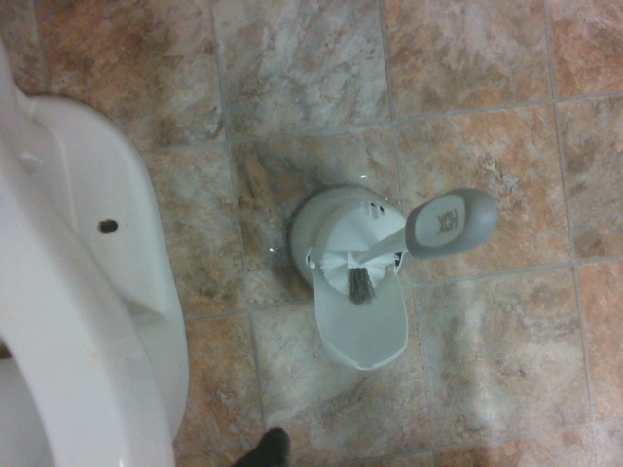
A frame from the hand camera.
1. How far apart are the spot at pixel [112, 83] and the spot at pixel [393, 305] in real space, point to point?
About 40.6 cm
2. Distance of the spot at pixel [393, 305] from the lens?
About 59.7 cm
3. Camera distance of the spot at pixel [110, 233]?
About 66.8 cm
4. How far off is the spot at pixel [569, 435] from whoever took this picture?
About 72.5 cm
5. For the log: distance between the spot at pixel [571, 312] and the spot at pixel [461, 399]?
About 17.0 cm
6. Which is nearer in depth, the spot at pixel [112, 83] or the spot at pixel [107, 347]?
The spot at pixel [107, 347]
7. I need the actual distance from the spot at pixel [569, 435] to the spot at pixel [107, 347], not the on-screen one.
About 61.1 cm
